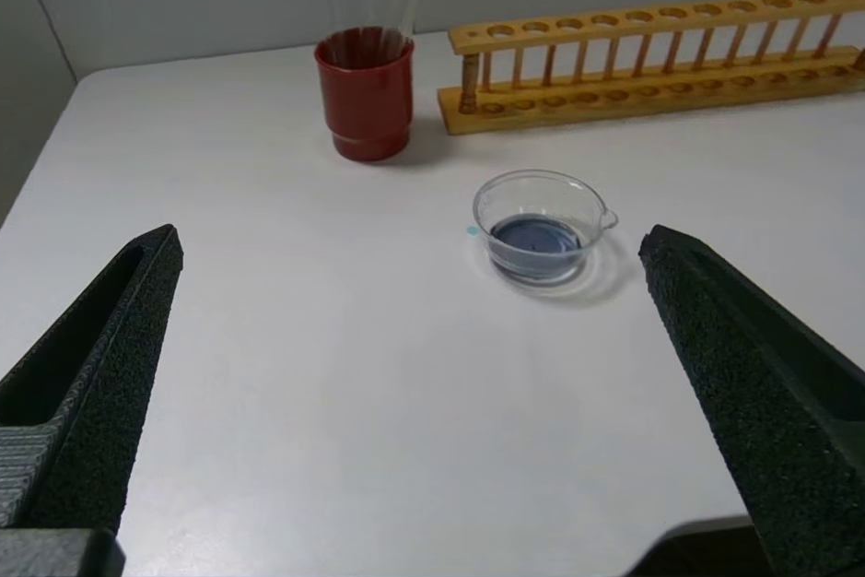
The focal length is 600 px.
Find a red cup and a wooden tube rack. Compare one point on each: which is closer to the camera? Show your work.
Red cup: pixel (365, 79), depth ≈ 46.4 cm
Wooden tube rack: pixel (729, 77), depth ≈ 55.0 cm
Compare the depths: 46.4 < 55.0
Closer to the camera: red cup
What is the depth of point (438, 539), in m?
0.29
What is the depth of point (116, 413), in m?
0.09
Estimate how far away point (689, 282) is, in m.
0.11
